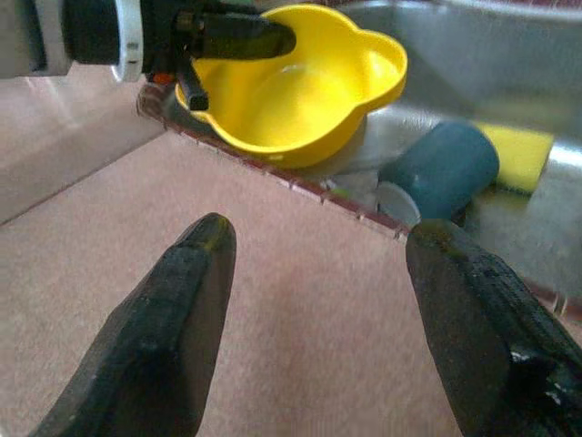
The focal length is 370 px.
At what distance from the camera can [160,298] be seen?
0.063 m

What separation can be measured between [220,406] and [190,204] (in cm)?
10.1

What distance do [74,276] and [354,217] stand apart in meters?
0.127

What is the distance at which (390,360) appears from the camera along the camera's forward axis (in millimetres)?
116

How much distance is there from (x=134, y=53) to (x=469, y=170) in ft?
0.932

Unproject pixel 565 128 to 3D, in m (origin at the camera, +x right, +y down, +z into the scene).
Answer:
(0.275, -0.084, 0.364)

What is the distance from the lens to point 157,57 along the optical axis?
0.195 m

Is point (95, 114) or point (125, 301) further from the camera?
point (95, 114)

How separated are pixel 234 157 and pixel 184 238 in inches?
5.20

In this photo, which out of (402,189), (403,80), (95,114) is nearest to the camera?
(403,80)

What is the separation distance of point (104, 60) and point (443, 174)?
27.4 centimetres

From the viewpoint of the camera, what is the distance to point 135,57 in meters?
0.189

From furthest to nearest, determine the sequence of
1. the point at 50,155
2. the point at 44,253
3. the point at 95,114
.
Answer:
the point at 95,114 → the point at 50,155 → the point at 44,253

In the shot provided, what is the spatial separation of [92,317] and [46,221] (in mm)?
79

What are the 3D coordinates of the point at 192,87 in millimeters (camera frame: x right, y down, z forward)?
(-54, -68, 201)

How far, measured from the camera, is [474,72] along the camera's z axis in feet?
1.286

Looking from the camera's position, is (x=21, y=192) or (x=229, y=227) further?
(x=21, y=192)

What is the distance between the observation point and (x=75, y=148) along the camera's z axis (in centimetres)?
24.4

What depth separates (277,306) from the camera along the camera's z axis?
5.33 inches

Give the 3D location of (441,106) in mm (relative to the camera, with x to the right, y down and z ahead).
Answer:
(181, -127, 437)

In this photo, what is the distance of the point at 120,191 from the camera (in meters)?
0.203

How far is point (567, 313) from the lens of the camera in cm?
11.6

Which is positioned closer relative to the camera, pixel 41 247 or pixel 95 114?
pixel 41 247
